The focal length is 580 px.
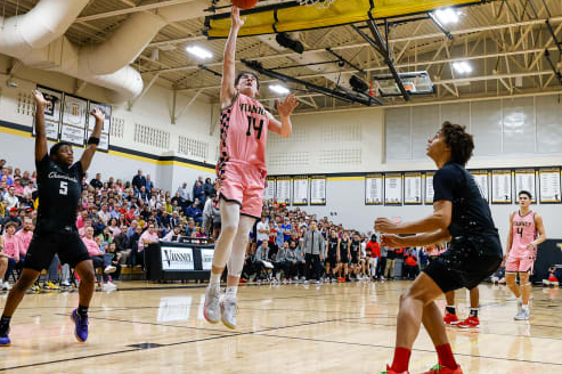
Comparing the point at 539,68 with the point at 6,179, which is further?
the point at 539,68

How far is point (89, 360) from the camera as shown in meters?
3.86

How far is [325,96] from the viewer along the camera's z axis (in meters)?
28.1

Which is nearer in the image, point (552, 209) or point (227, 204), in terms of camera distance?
point (227, 204)

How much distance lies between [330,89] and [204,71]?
533 cm

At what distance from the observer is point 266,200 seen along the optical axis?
27530mm

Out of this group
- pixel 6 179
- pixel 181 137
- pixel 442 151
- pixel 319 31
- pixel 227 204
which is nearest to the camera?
pixel 442 151

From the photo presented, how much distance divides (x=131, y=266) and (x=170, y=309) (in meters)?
7.73

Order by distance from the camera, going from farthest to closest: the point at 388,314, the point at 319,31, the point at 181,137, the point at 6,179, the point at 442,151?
the point at 181,137
the point at 319,31
the point at 6,179
the point at 388,314
the point at 442,151

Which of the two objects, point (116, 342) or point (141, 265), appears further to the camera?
point (141, 265)

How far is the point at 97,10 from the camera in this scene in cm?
1789

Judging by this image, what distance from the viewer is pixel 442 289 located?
346 centimetres

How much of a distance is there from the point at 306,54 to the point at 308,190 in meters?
9.50

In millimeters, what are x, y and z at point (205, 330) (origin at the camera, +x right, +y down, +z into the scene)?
(-731, 1387, 5671)

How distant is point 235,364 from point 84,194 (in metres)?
13.0

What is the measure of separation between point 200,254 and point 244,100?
10.9 meters

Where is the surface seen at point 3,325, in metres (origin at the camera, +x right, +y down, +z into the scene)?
(-2.10, 1.05, 4.40)

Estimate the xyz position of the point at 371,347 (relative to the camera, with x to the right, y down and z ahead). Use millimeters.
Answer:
(761, 1354, 4960)

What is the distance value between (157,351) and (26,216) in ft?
26.0

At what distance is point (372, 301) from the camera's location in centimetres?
1079

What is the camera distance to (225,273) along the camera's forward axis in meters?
16.3

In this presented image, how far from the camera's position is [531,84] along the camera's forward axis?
2459cm

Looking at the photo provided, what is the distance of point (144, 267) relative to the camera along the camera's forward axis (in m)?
14.9
